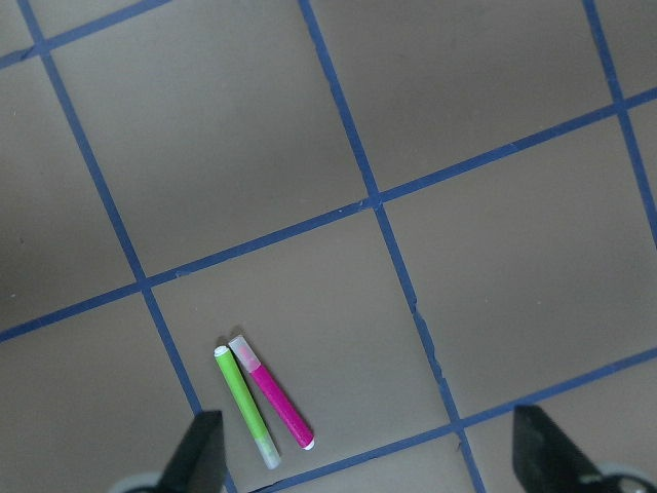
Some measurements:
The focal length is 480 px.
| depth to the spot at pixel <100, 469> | 45.2 cm |
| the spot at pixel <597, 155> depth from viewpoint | 41.4 cm |
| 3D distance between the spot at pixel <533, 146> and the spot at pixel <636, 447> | 28.8 cm |
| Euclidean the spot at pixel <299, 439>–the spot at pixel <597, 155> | 36.4 cm |
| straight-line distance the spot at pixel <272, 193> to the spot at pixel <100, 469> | 31.0 cm |
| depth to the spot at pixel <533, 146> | 41.6 cm |
